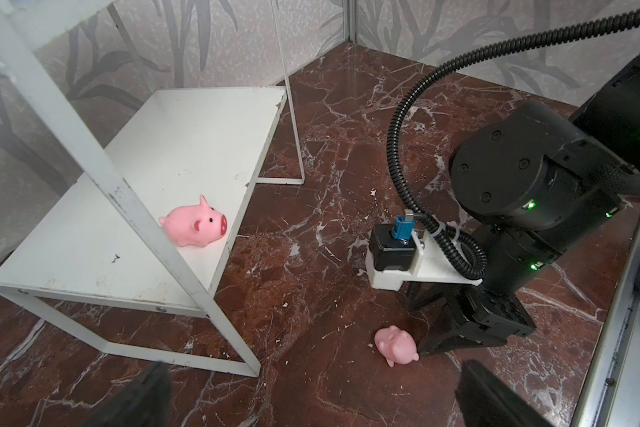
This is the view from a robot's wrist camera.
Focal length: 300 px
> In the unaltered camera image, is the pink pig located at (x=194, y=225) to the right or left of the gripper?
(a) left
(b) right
a
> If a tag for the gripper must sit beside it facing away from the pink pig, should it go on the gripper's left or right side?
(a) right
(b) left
a
